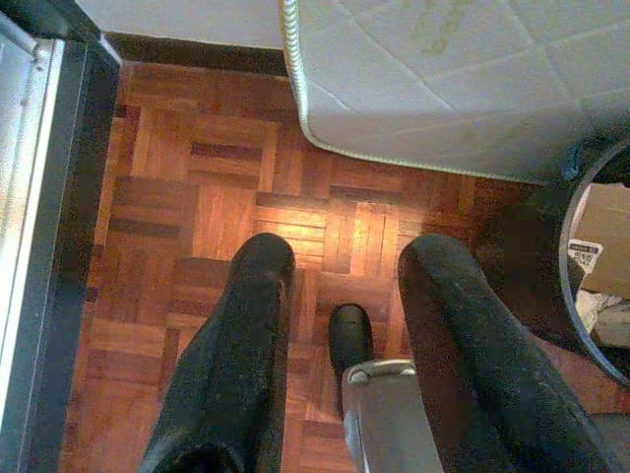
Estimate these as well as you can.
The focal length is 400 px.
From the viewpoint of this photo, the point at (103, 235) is 65.1 centimetres away.
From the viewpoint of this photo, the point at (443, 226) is 64.6 centimetres away.
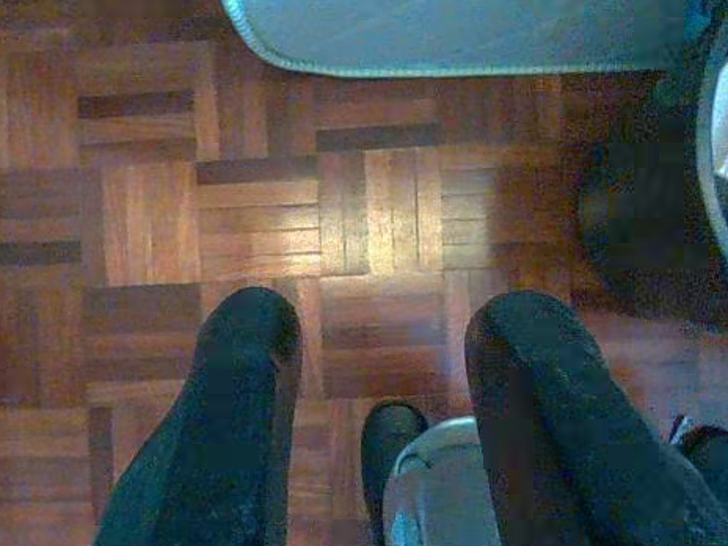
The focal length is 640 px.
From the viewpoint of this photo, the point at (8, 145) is 62.0 centimetres away.
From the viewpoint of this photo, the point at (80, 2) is 62.2 centimetres away.
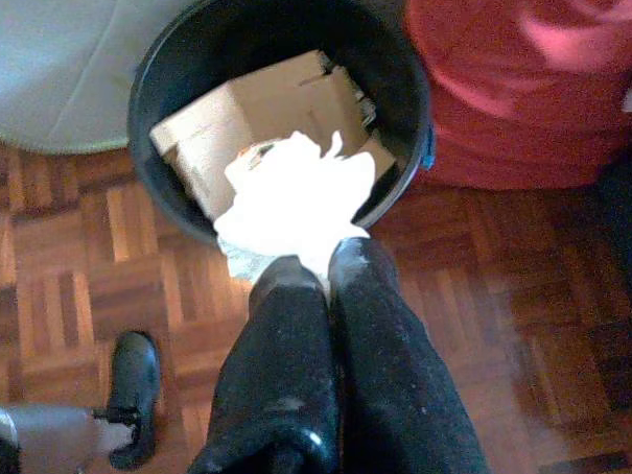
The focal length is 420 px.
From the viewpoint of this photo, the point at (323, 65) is 46.4 centimetres away.
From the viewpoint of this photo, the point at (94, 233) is 65.4 centimetres away.
